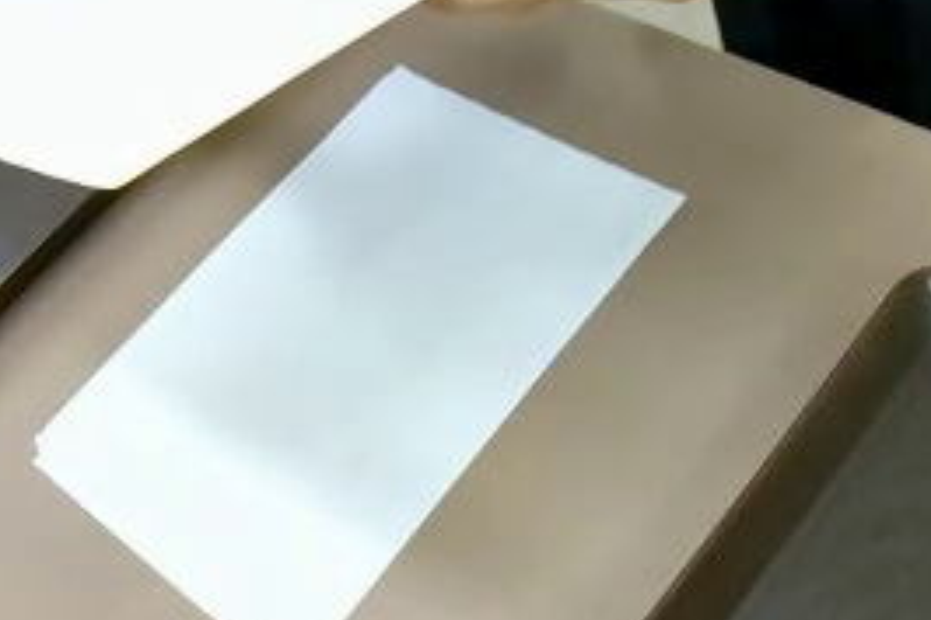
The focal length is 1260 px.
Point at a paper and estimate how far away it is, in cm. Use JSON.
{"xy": [267, 443], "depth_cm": 58.7}
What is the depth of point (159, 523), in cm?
57.4
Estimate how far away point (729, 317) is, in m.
0.576
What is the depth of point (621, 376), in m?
0.569
